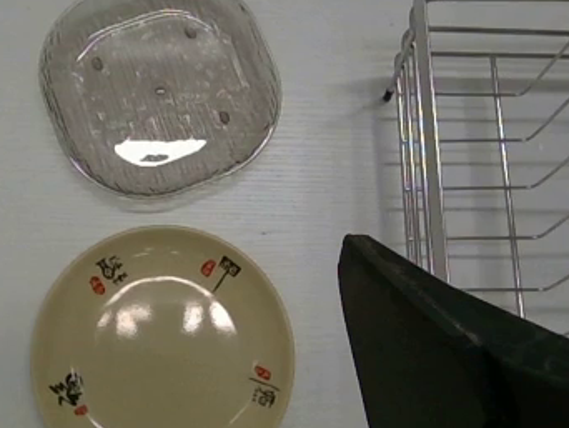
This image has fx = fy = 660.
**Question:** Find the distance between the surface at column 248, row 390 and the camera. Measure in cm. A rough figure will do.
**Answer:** 39

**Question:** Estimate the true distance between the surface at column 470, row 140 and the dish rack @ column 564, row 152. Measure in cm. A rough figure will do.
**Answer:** 6

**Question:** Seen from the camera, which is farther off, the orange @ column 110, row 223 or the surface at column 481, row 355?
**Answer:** Not in this picture

